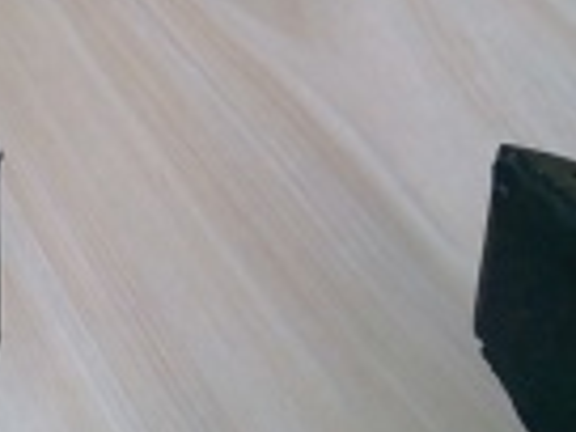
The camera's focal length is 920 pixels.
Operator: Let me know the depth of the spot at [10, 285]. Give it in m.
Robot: Depth: 0.234 m.
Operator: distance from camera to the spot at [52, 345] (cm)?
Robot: Somewhere near 22.7 cm.
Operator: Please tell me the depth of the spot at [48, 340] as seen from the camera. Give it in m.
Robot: I'd say 0.227 m.
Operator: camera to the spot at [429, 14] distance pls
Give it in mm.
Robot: It's 246 mm away.
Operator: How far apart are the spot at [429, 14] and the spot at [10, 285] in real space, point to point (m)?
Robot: They're about 0.130 m apart.
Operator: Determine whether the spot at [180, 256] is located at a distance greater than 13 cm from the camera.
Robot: Yep
